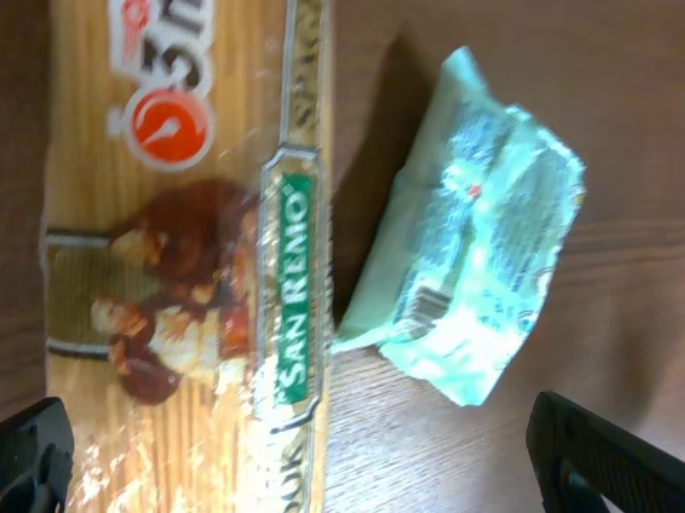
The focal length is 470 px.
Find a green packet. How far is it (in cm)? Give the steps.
Position in the image: (487, 197)
Opposite edges: (418, 377), (519, 109)
Apparent size = √((519 − 418)² + (377 − 109)²) = 286 px
Actual size ≈ 11.4 cm
Depth = focal length × actual size ÷ apparent size = 470 × 11.4 ÷ 286 = 18.7 cm
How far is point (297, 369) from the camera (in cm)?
13.9
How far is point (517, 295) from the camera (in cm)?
18.9
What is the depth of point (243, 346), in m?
0.13
